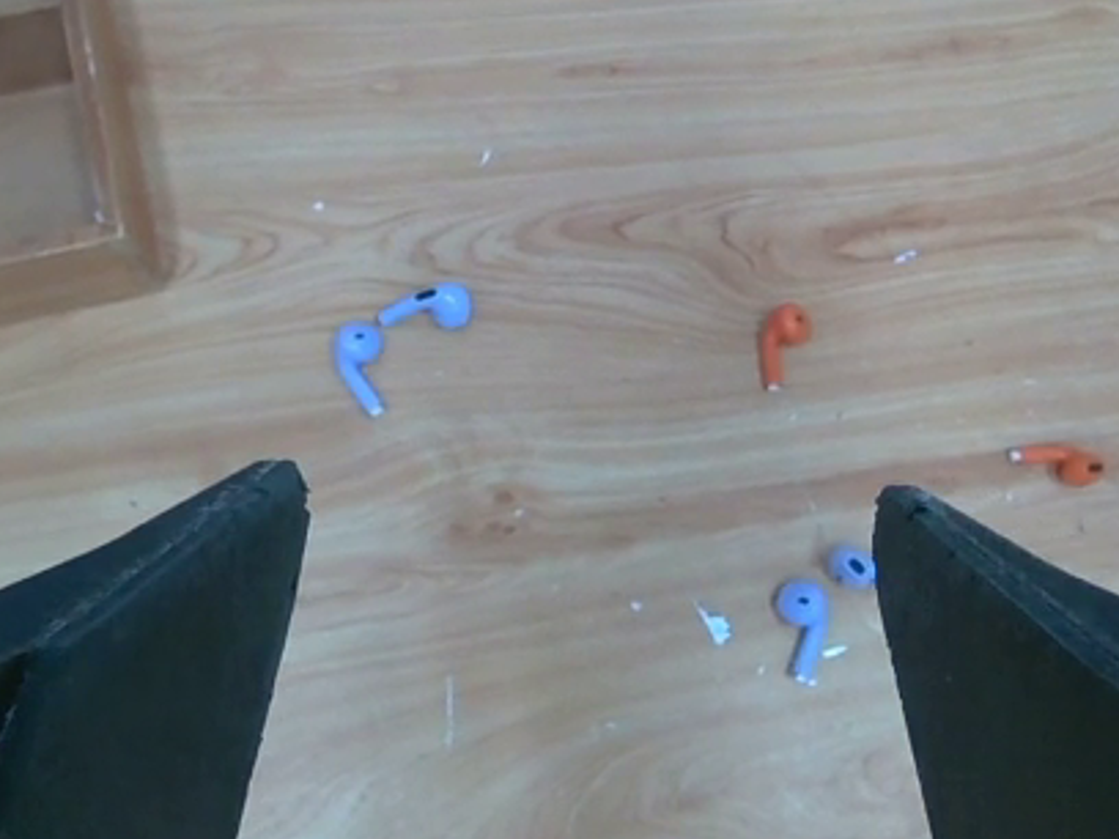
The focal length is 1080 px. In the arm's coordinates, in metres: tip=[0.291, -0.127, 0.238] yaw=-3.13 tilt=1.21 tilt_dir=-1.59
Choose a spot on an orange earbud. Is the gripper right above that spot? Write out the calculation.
Orange earbud: pixel (785, 324)
Going straight down, the gripper lands at: (520, 642)
Error right in the image ≈ 0.090 m
Error up in the image ≈ 0.114 m
Image right, in the arm's axes = (cos(yaw), sin(yaw)) = (cos(-3.13), sin(-3.13)) = (-1.000, -0.012)
Image up, in the arm's axes = (-sin(yaw), cos(yaw)) = (0.012, -1.000)
Move = error right × image right + error up × image up = 0.090 × (-1.000, -0.012) + 0.114 × (0.012, -1.000) = (-0.089, -0.115) m
New position = tip + move = (0.291, -0.127) + (-0.089, -0.115) = (0.202, -0.242) m
Length of the move = √((-0.089)² + (-0.115)²) = 0.145 m
Lined up (within 0.02 m)? 0.145 ≥ 0.02, so no
